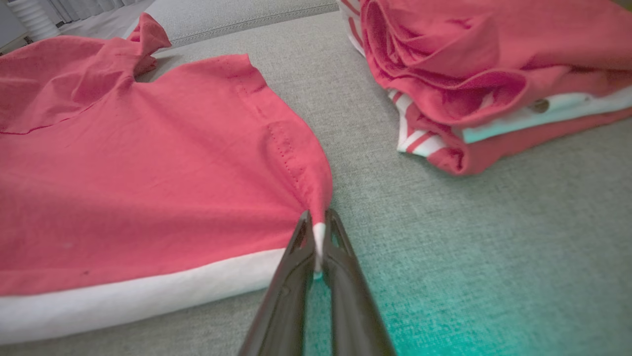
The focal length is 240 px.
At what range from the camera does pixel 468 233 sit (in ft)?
0.31

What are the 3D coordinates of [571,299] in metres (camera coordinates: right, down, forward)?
(0.084, 0.033, 0.076)

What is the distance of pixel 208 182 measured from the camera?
11.9 cm

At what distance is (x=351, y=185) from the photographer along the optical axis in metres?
0.11

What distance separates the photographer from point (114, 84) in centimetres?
17.1

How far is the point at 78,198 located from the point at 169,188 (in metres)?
0.04

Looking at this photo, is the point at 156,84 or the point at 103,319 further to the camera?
the point at 156,84

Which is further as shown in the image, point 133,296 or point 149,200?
point 149,200

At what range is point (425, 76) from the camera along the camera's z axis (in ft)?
0.36

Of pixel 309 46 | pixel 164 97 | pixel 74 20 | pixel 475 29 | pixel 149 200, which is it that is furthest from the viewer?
pixel 74 20

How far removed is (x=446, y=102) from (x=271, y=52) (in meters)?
0.16

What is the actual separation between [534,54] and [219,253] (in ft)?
0.47

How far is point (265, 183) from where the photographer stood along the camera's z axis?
4.44 inches

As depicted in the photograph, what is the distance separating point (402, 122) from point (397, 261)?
0.07 metres

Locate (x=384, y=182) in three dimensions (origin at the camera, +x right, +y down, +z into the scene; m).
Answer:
(0.031, -0.007, 0.111)

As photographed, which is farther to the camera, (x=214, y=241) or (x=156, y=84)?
(x=156, y=84)

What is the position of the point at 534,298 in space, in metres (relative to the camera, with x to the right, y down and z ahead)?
(0.072, 0.033, 0.078)

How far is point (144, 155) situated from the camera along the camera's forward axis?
13.3cm

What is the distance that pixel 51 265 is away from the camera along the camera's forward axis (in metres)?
0.11

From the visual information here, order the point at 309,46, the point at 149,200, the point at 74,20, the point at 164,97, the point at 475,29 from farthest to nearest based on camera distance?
the point at 74,20
the point at 309,46
the point at 164,97
the point at 149,200
the point at 475,29

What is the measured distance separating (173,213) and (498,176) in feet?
0.48

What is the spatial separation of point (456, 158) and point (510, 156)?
0.03 meters

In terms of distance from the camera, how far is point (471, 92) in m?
0.10
